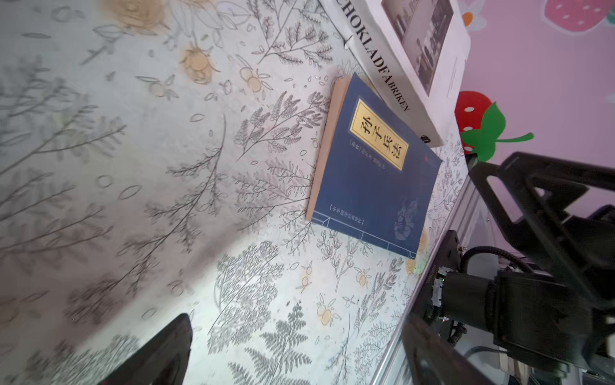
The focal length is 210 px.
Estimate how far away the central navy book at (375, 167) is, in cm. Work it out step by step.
Real size: about 13.0 cm
Endpoints: (357, 238), (391, 111)
Size in pixels = sqrt((391 - 357)^2 + (238 - 111)^2) = 131 px
Distance from the camera = focal length * real size / size in pixels = 210 * 13.0 / 131 = 20.8 cm
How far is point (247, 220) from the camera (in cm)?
15.4
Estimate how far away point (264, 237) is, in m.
0.16
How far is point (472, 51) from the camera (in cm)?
38.2
